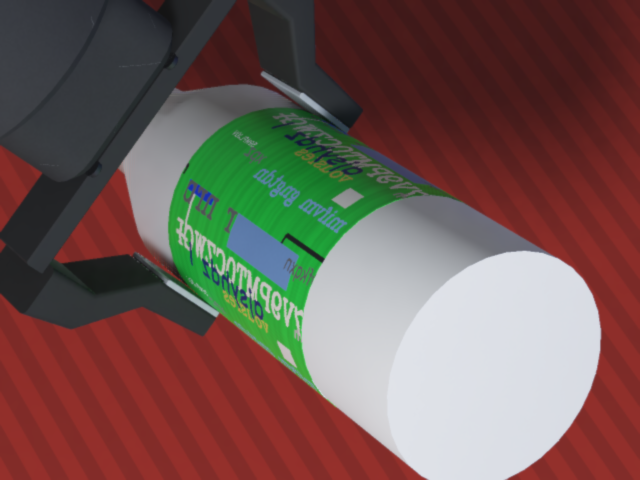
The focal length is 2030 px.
Question: what is distance of the bottle near (367, 281) to the camera
Answer: 18.7 inches.

Question: Find the depth of the spot at (235, 297).
Answer: 20.6 inches.

Question: Check whether the distance from the camera to the spot at (269, 326) is below 10 inches. Return a boolean.
Answer: False

